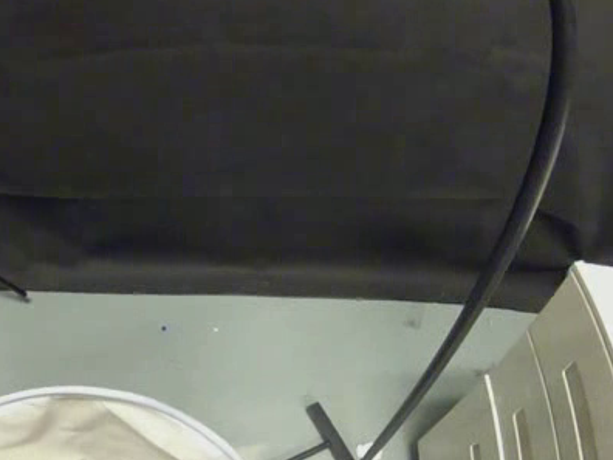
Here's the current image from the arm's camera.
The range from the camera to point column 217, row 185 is 36 inches.
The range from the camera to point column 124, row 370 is 38 inches.
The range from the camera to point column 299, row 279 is 45 inches.
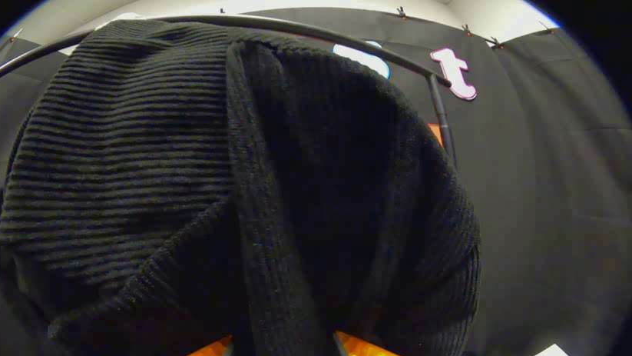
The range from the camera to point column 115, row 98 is 3 inches.
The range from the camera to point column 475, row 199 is 34 inches.
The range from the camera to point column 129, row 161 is 3 inches.
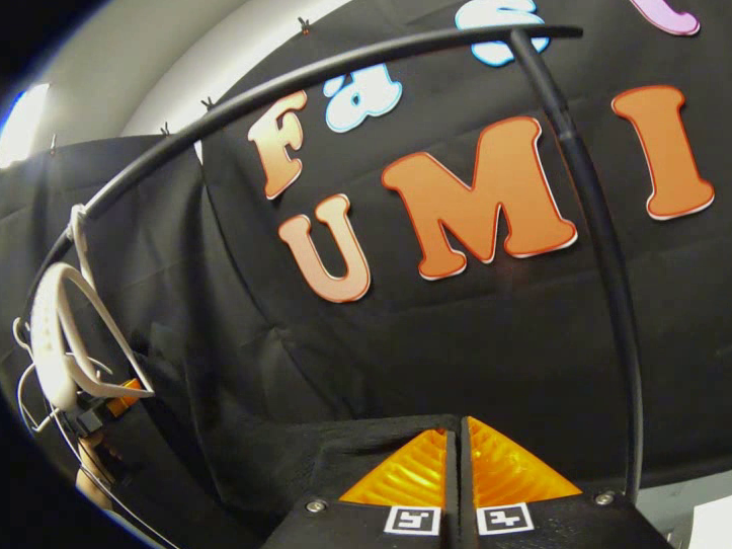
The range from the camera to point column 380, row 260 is 34 inches.
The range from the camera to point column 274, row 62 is 38 inches.
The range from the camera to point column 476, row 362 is 31 inches.
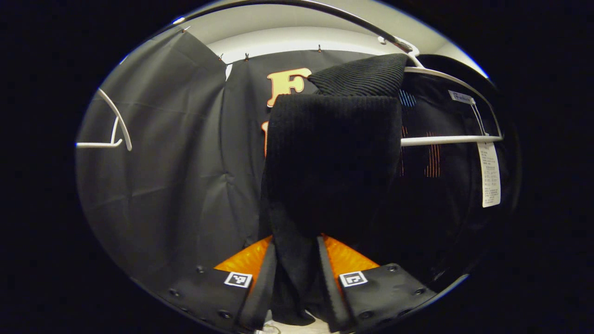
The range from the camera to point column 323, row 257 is 3 inches.
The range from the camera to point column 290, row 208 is 5 inches.
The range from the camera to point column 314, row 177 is 5 inches.
